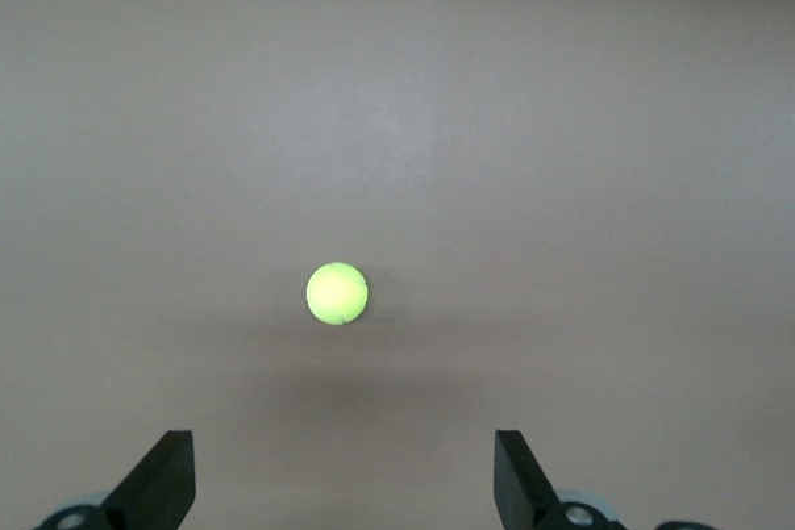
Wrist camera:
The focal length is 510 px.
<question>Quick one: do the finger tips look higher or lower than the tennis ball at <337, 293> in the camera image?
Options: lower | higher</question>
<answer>lower</answer>
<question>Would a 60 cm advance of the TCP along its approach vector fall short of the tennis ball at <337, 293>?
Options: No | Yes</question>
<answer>No</answer>
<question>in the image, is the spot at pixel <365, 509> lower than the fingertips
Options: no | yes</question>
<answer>yes</answer>
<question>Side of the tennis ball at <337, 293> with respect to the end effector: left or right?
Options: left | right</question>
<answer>left</answer>
